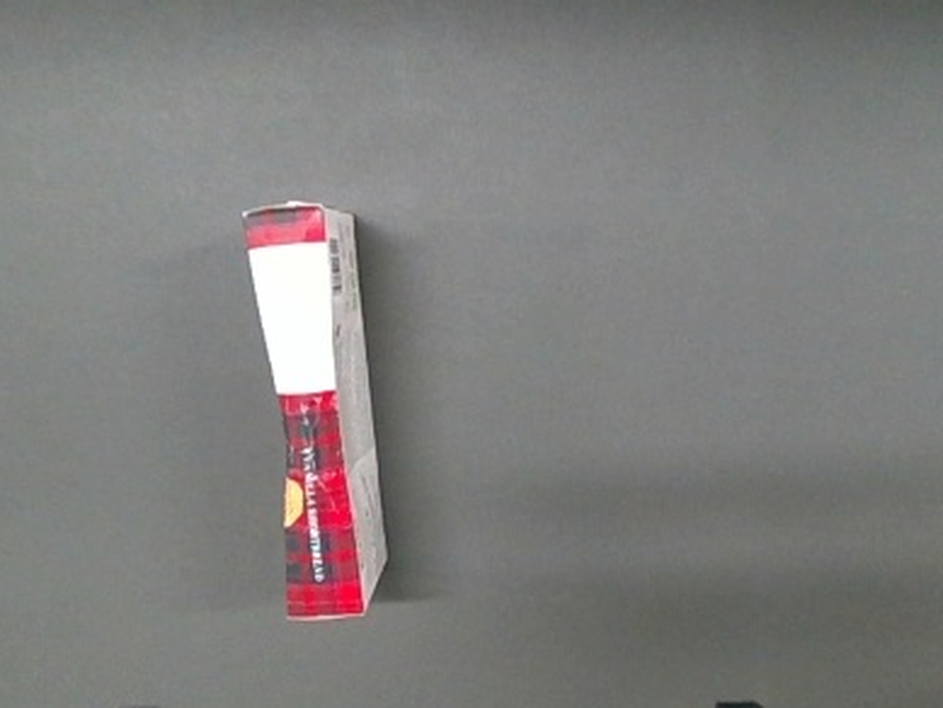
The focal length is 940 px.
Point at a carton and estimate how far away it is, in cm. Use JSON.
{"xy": [318, 413], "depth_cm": 47.9}
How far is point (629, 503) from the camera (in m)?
0.547
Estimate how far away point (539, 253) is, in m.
0.518
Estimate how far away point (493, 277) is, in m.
0.520
